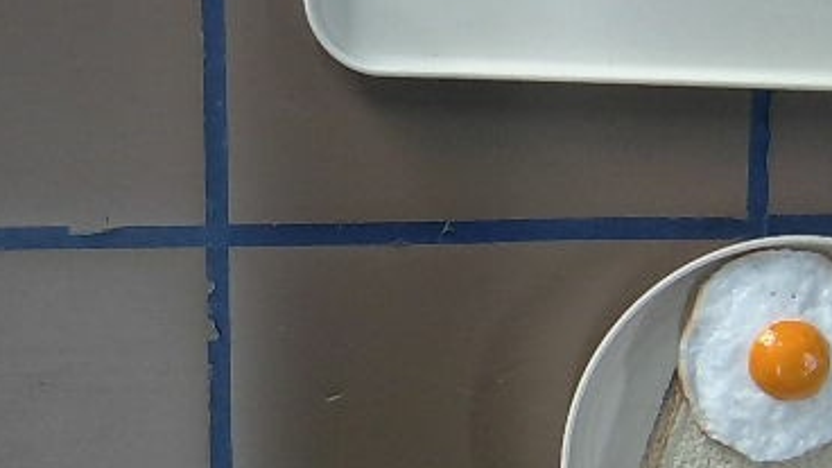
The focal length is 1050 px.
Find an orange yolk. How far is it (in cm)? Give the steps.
Pixel: (792, 351)
Edge pixels: (789, 319), (789, 399)
Span in pixels = 399 - 319 = 80 px
Real span ~ 3.3 cm
Distance = focal length * real span / span in pixels = 1050 * 3.3 / 80 = 43.3 cm
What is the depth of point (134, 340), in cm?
46.3
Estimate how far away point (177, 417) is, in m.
0.468
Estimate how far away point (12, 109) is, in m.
0.448
